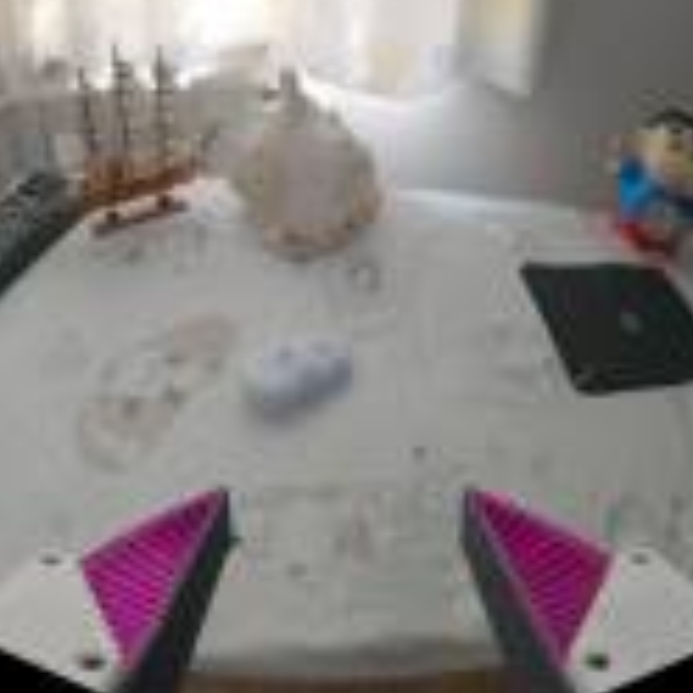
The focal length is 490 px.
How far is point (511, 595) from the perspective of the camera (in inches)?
3.87

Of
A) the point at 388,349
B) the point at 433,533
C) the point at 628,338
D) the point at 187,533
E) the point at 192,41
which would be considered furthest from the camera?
the point at 192,41

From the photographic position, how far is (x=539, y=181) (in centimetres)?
90.1

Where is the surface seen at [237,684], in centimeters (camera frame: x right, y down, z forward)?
(-24.0, 75.4, 86.4)

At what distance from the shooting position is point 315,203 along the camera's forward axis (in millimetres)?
529

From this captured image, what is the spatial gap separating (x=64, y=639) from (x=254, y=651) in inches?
9.95

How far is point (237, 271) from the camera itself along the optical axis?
530 mm

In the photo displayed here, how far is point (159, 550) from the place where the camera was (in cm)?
11.2

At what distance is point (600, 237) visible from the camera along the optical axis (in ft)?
2.121

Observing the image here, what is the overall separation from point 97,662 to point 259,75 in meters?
0.867

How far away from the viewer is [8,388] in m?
0.379

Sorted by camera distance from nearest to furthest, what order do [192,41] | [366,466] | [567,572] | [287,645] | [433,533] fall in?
[567,572]
[287,645]
[433,533]
[366,466]
[192,41]

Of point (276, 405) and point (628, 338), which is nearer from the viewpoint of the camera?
point (276, 405)

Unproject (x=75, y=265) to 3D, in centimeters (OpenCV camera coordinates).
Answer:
(-32.3, -9.1, 51.2)

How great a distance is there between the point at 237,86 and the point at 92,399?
0.583m

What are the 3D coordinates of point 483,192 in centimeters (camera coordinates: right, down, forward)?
(27.9, -31.0, 93.4)

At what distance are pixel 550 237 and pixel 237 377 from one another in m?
0.468

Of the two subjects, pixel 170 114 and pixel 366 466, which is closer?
pixel 366 466

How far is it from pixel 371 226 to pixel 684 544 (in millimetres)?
515

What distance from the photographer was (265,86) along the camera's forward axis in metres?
0.750

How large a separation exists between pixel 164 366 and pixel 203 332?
0.179 ft

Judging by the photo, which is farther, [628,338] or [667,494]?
[628,338]

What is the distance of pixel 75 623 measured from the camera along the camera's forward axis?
0.240ft
